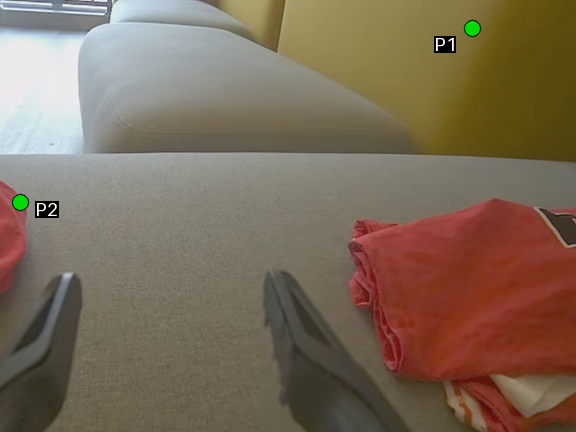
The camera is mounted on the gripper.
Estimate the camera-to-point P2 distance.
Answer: Somewhere near 30.7 centimetres.
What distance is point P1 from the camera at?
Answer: Approximately 88.1 centimetres.
